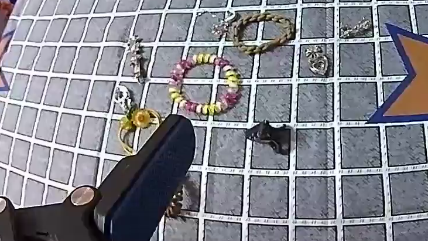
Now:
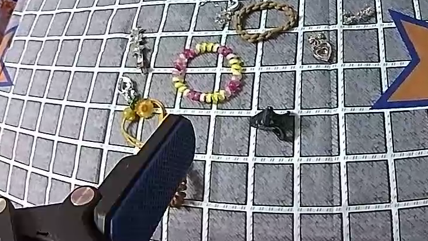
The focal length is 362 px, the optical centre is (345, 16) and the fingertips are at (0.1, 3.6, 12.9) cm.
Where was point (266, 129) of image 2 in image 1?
[262, 141]
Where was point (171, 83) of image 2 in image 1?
[168, 93]
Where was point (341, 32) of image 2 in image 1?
[338, 45]
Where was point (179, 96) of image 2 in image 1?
[175, 106]
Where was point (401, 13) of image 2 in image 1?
[398, 27]
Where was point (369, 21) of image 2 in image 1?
[365, 35]
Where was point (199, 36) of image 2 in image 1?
[196, 46]
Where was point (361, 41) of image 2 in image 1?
[358, 55]
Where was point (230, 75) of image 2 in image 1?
[227, 87]
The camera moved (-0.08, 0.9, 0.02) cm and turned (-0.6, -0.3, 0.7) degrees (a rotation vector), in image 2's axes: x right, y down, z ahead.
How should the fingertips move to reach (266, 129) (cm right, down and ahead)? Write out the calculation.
Same point in image 1: (262, 141)
Lens distortion: too large to triangulate
Depth ~ 29.4 cm
Right of the camera ~ -6.8 cm
Down from the camera ~ 9.6 cm
Offset = (right, down, depth) - fingertips = (-6.8, 9.6, 29.4) - (0.1, 3.6, 12.9) = (-6.9, 6.0, 16.5) cm
Between the fingers? no
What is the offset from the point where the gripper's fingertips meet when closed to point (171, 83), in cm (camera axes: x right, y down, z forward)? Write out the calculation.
Same point in image 1: (168, 93)
Lens distortion: too large to triangulate
Depth ~ 32.1 cm
Right of the camera ~ -17.0 cm
Down from the camera ~ 6.6 cm
Offset = (right, down, depth) - fingertips = (-17.0, 6.6, 32.1) - (0.1, 3.6, 12.9) = (-17.1, 3.0, 19.2) cm
Between the fingers? no
